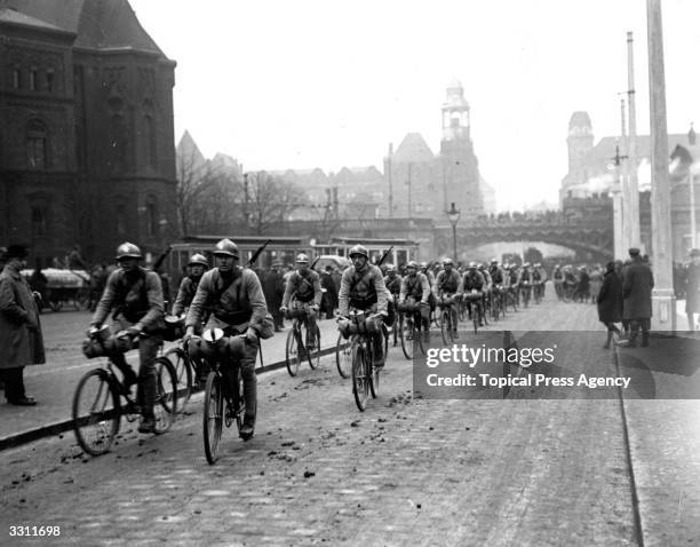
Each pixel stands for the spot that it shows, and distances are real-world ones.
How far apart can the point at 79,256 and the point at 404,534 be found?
39.7 m

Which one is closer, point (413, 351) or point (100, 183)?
point (413, 351)

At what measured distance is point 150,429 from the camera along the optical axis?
853cm

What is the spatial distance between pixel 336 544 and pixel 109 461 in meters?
3.21

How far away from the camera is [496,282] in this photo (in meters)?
29.2

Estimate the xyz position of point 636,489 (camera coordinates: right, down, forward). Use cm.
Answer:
(189, 143, 617)

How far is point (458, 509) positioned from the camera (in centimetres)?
583

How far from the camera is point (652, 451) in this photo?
7453mm

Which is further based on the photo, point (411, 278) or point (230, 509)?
point (411, 278)

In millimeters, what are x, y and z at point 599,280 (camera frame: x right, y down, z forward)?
(11236, 334, 41938)

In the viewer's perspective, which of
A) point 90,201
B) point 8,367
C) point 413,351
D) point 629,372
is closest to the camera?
point 8,367

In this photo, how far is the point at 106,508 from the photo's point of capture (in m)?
6.04

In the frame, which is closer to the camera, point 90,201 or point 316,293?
point 316,293

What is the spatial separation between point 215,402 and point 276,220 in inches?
2686

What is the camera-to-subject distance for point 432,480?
6645mm

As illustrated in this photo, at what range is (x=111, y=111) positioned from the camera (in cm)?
6350

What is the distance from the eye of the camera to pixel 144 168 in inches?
2475

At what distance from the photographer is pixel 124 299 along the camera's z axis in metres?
8.56

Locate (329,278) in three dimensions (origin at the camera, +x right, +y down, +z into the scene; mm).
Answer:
(-588, 151, 27422)

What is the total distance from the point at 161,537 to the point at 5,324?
606 centimetres

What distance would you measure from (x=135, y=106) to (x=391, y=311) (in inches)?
2083

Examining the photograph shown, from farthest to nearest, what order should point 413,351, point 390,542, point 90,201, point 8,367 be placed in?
point 90,201 > point 413,351 > point 8,367 > point 390,542

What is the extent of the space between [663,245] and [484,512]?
1437cm
